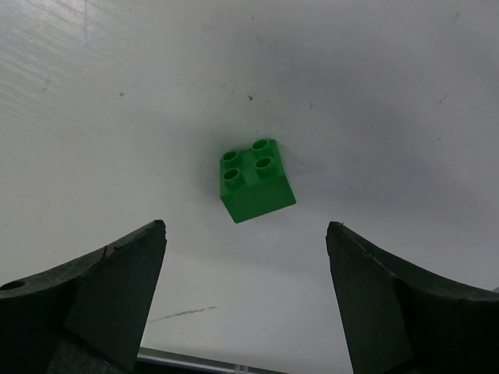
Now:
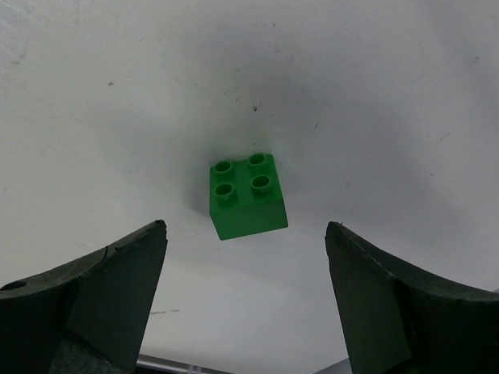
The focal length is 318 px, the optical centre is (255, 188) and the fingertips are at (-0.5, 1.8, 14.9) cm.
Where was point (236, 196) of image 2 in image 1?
[243, 178]
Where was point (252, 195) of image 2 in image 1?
[257, 175]
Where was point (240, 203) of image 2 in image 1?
[247, 184]
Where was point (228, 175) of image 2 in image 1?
[235, 162]
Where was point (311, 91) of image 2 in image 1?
[299, 74]
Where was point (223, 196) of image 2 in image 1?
[230, 180]
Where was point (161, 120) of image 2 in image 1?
[168, 120]
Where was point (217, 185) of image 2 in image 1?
[225, 171]
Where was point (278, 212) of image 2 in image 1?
[283, 189]
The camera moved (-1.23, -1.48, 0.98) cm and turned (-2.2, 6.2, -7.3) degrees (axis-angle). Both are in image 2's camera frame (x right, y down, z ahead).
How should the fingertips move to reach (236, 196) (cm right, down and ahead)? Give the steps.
Match in image 1: (243, 178)
Lens distortion: small
Without the rotation = (243, 178) rotated by (2.2, -6.2, 7.3) degrees = (210, 162)
Shift in y = 162 - 196 = -34 px
Pixels from centre = 162 - 188 = -26 px
Depth = (focal length * move down - pixels from centre * move ahead) / shift = (318 * (-1.48) - (-26) * 0.98) / (-34) = (-470.64 - (-25.48)) / (-34) = -445.16 / (-34) = 13.1 cm
Right of the camera = (x - centre x) * depth / focal length = (236 - 255) * 13.1 / 318 = -0.8 cm
Down from the camera = (y - centre y) * depth / focal length = (196 - 188) * 13.1 / 318 = 0.3 cm
Offset = (right, down, depth) - fingertips = (-0.8, 0.3, 13.1) - (-0.5, 1.8, 14.9) = (-0.3, -1.5, -1.8) cm
Between the fingers? no
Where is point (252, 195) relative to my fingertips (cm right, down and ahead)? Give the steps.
Match in image 1: (257, 175)
Lens distortion: small
Without the rotation = (257, 175) rotated by (2.2, -6.2, 7.3) degrees = (225, 161)
Shift in y = 161 - 195 = -34 px
Pixels from centre = 161 - 188 = -27 px
Depth = (focal length * move down - pixels from centre * move ahead) / shift = (318 * (-1.48) - (-27) * 0.98) / (-34) = (-470.64 - (-26.46)) / (-34) = -444.18 / (-34) = 13.1 cm
Right of the camera = (x - centre x) * depth / focal length = (252 - 255) * 13.1 / 318 = -0.1 cm
Down from the camera = (y - centre y) * depth / focal length = (195 - 188) * 13.1 / 318 = 0.3 cm
Offset = (right, down, depth) - fingertips = (-0.1, 0.3, 13.1) - (-0.5, 1.8, 14.9) = (0.4, -1.5, -1.8) cm
Between the fingers? no
